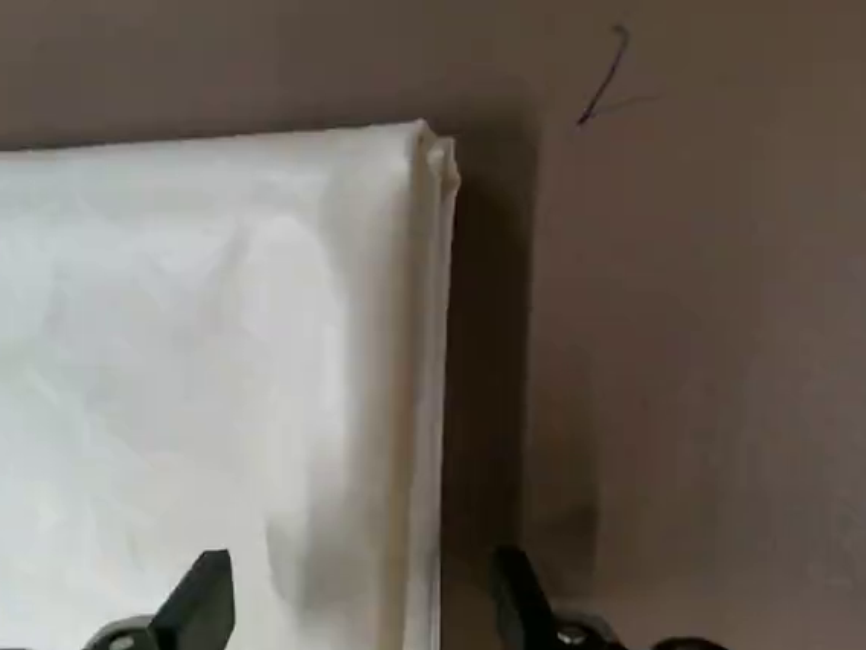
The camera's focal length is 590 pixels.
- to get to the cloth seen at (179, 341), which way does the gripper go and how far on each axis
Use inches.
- 1.9 inches to the left, 2.3 inches up, 0.0 inches forward
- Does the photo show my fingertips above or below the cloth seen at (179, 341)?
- below
